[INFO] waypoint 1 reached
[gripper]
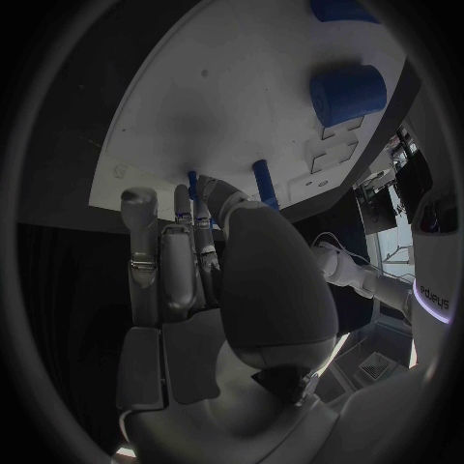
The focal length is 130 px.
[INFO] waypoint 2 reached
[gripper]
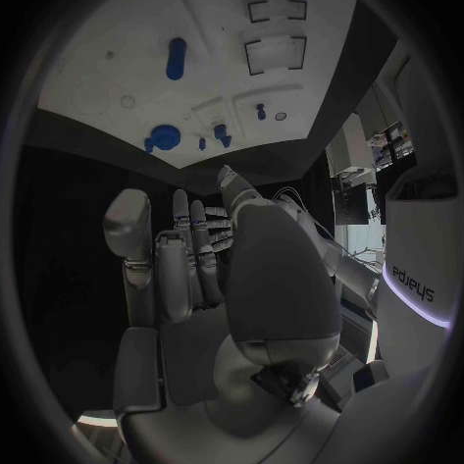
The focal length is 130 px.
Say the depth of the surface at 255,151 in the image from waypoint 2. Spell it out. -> thirty-five centimetres
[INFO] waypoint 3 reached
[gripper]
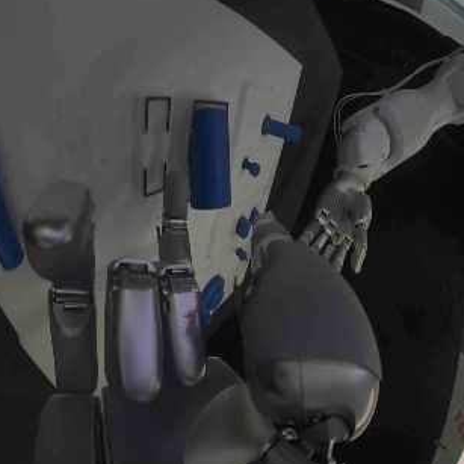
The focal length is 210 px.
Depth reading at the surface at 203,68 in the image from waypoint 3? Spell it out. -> fourteen centimetres
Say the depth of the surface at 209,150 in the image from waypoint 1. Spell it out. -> ten centimetres
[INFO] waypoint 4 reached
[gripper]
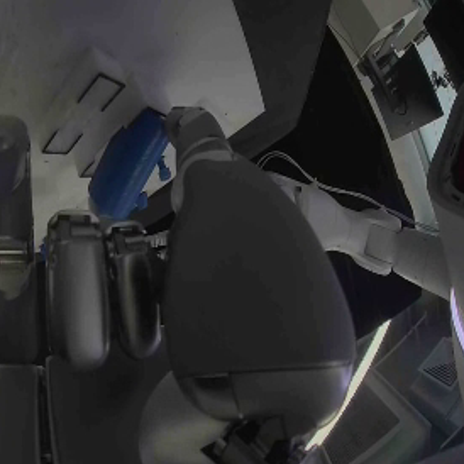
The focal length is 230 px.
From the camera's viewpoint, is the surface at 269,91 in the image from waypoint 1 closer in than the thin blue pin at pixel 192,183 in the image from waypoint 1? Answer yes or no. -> yes
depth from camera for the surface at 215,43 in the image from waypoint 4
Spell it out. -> thirteen centimetres
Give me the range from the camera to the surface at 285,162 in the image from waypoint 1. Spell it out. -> sixteen centimetres
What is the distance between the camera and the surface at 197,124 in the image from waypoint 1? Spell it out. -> eight centimetres
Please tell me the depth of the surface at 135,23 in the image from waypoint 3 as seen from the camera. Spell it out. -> nine centimetres
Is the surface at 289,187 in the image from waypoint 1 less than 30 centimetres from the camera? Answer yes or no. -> yes
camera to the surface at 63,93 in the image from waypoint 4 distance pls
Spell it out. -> eight centimetres
